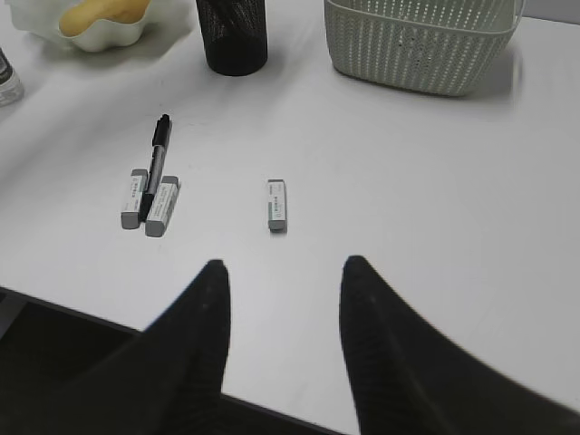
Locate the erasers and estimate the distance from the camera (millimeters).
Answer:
(133,198), 390 millimeters

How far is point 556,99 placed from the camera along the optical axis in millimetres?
484

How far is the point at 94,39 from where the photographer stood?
50.0cm

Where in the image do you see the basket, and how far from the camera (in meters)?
(420, 46), 0.432 meters

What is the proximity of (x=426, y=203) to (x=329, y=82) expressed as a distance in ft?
0.61

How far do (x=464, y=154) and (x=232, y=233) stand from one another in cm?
23.8

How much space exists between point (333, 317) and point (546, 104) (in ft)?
1.11

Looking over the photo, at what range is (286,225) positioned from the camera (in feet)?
1.27

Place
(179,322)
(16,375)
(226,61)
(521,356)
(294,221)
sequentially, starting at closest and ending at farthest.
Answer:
(179,322) < (521,356) < (294,221) < (226,61) < (16,375)

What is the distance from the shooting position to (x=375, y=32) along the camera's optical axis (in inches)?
17.20

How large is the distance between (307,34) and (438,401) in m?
0.55

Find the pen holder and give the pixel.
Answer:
[235, 36]

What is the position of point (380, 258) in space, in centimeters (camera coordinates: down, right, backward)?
(4.7, 7.3, -36.6)

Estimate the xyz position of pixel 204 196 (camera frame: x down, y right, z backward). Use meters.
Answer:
(-0.005, -0.079, -0.407)

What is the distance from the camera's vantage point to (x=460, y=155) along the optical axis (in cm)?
43.6

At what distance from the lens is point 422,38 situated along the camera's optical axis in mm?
424

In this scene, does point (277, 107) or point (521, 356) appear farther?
point (277, 107)

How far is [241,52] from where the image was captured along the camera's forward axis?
19.30 inches

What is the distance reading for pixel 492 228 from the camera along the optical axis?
0.38 m

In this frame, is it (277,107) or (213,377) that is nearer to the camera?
(213,377)
